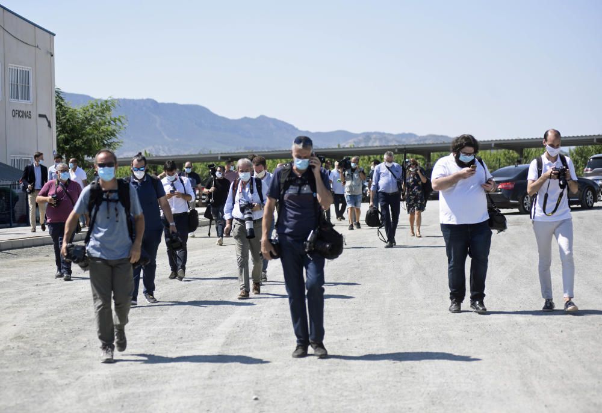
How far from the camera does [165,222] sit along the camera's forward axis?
483 inches

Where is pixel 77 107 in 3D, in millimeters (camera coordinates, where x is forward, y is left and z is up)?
(60969, 16916, 7488)

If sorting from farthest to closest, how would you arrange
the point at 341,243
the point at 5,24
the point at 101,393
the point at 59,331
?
the point at 5,24 → the point at 59,331 → the point at 341,243 → the point at 101,393

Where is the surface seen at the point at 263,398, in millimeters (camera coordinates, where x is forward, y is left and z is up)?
(5746, 269, -1377)

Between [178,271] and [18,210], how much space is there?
16.3 meters

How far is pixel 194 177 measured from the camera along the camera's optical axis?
69.7 ft

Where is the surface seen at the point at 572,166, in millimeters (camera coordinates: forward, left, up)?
(9000, -3036, 452)

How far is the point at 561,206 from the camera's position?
893 centimetres

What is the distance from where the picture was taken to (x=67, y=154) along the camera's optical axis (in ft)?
175

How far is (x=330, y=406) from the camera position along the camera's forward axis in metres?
5.52

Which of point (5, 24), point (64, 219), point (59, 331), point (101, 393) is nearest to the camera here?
point (101, 393)

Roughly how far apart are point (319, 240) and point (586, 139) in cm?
6181

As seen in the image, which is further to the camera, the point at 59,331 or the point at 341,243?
the point at 59,331

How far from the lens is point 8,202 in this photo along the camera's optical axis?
26.3 metres

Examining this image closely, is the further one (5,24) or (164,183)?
(5,24)

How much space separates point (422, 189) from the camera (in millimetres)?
19094

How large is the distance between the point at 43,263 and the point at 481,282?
393 inches

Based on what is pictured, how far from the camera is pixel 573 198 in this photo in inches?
1081

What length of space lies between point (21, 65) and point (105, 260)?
2686 centimetres

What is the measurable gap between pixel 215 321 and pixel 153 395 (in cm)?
303

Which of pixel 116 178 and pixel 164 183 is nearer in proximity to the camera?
pixel 116 178

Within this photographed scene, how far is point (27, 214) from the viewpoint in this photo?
2755 cm

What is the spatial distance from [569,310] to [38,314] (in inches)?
243
